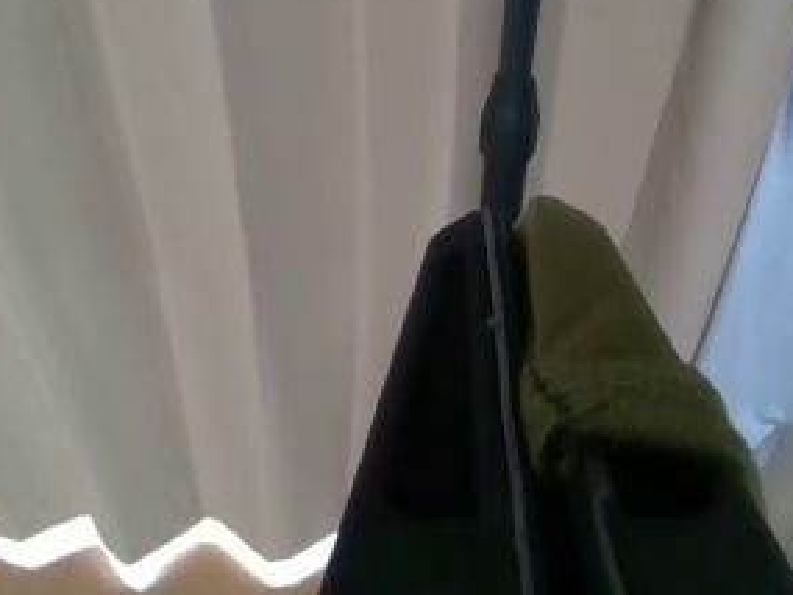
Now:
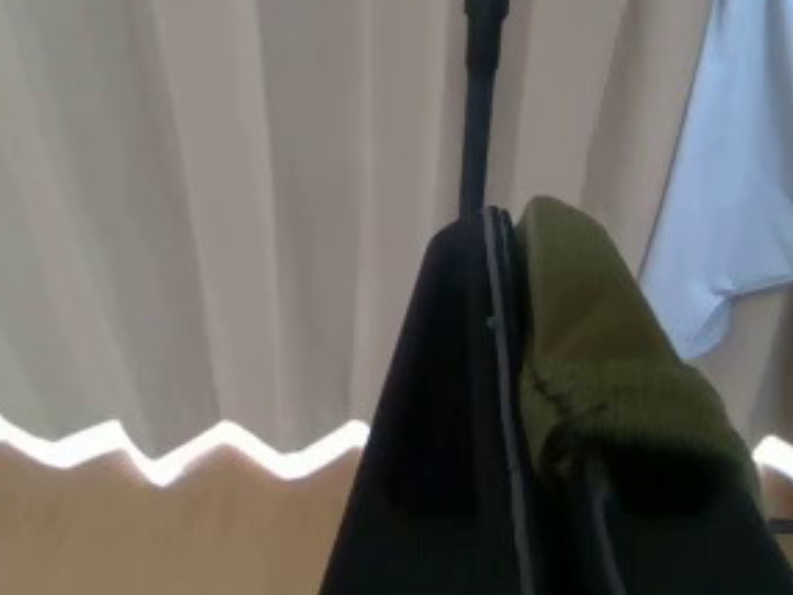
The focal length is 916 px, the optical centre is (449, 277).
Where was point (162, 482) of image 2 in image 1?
[140, 585]
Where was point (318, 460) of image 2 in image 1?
[308, 567]
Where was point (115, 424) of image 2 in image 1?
[86, 520]
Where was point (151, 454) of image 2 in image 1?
[126, 559]
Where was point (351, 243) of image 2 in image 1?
[345, 349]
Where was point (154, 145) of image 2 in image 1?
[117, 242]
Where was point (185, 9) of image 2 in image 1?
[146, 100]
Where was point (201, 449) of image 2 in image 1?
[182, 548]
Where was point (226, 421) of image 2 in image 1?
[209, 518]
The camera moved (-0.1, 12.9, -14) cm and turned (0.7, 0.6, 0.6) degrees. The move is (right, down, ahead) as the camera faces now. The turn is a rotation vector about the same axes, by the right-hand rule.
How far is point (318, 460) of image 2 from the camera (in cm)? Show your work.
Match in image 1: (308, 567)
Lens distortion: small
Corrected for the turn = (308, 567) rotated by (-0.7, -0.6, -0.6) degrees = (301, 581)
Parallax in y = 581 - 460 = 121 px
Pixels from centre = 581 - 277 = 304 px
Depth = (focal length * move down - pixels from centre * move ahead) / parallax = (916 * 12.9 - 304 * (-14)) / 121 = (11816.4 - (-4256)) / 121 = 16072.4 / 121 = 132.8 cm
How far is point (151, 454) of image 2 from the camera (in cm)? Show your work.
Match in image 1: (126, 559)
Lens distortion: small
Corrected for the turn = (126, 559) rotated by (-0.7, -0.6, -0.6) degrees = (117, 576)
Parallax in y = 576 - 454 = 122 px
Pixels from centre = 576 - 277 = 299 px
Depth = (focal length * move down - pixels from centre * move ahead) / parallax = (916 * 12.9 - 299 * (-14)) / 122 = (11816.4 - (-4186)) / 122 = 16002.4 / 122 = 131.2 cm
